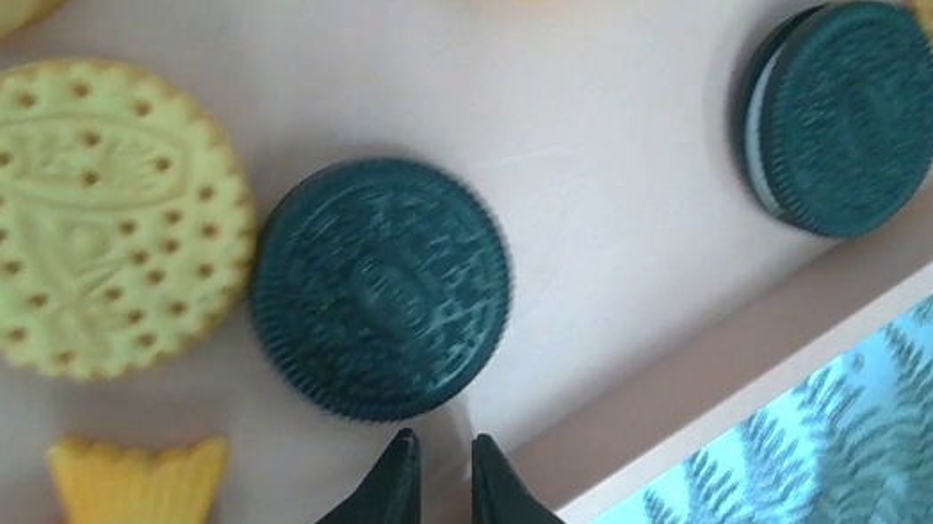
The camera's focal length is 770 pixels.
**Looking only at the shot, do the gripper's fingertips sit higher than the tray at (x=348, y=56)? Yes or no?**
No.

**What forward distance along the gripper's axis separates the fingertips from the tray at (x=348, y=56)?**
The tray at (x=348, y=56): 39 millimetres.

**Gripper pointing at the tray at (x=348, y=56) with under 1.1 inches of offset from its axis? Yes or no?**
no

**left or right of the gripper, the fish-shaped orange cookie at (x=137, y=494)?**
Left, no doubt.

